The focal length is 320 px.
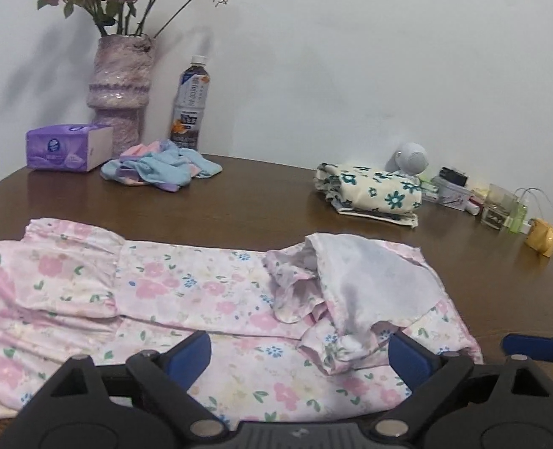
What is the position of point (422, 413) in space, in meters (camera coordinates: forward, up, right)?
(0.057, -0.043, 0.033)

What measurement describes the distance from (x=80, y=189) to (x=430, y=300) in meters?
0.431

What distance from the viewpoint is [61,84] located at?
566 mm

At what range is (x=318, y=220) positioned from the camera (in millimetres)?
427

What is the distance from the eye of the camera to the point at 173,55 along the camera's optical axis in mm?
599

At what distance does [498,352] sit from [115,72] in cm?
70.0

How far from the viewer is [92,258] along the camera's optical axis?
209mm

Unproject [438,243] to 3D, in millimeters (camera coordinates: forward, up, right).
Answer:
(456, -25, 257)

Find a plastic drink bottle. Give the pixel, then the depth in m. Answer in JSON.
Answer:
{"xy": [191, 104], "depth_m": 0.585}

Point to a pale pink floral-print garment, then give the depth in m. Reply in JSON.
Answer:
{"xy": [199, 295], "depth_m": 0.208}

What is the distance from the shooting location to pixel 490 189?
0.673 meters

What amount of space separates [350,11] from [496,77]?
0.478 meters

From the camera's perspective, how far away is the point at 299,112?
0.693 meters

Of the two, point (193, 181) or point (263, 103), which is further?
point (263, 103)

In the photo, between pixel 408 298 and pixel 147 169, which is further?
pixel 147 169

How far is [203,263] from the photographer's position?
25.4 cm

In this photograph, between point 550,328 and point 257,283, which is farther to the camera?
point 550,328

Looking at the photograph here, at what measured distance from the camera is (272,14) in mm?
590

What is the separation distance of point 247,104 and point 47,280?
23.58 inches

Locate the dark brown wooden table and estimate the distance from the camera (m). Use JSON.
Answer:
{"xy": [258, 206], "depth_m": 0.431}

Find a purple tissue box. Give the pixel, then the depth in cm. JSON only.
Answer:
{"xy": [68, 147], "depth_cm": 40.8}
